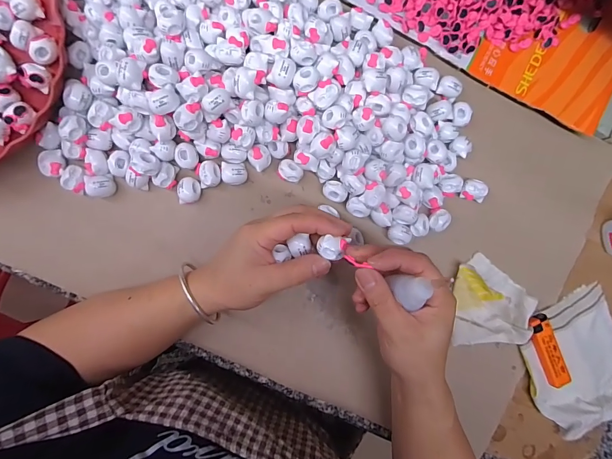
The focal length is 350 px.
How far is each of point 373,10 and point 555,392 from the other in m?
0.469

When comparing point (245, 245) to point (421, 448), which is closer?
point (245, 245)

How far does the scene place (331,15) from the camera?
1.197 ft

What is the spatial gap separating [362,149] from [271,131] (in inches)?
3.56

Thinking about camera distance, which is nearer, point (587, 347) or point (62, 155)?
point (62, 155)

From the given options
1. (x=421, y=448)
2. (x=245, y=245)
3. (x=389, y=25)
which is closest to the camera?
(x=245, y=245)

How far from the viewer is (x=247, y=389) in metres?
0.398

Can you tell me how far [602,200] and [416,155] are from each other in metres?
0.250

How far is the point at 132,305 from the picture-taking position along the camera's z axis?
0.317 metres

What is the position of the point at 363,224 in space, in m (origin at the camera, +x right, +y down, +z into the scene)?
(0.062, -0.006, 0.383)

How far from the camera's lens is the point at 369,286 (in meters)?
0.271

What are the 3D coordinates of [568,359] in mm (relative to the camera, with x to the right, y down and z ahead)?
(304, 150, 411)

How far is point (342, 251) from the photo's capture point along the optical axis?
0.289 m

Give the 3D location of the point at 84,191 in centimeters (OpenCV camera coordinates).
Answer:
(-21.8, -3.7, 34.9)

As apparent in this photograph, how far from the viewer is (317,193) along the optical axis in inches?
15.00

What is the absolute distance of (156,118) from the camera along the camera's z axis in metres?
0.323

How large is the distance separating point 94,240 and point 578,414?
0.563m

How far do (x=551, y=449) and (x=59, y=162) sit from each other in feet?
2.037

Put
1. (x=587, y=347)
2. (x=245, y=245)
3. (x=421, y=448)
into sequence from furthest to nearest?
(x=587, y=347) → (x=421, y=448) → (x=245, y=245)

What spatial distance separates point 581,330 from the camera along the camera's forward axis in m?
0.409

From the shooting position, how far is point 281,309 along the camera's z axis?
0.373m

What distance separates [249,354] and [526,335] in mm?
302

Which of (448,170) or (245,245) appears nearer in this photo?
(245,245)
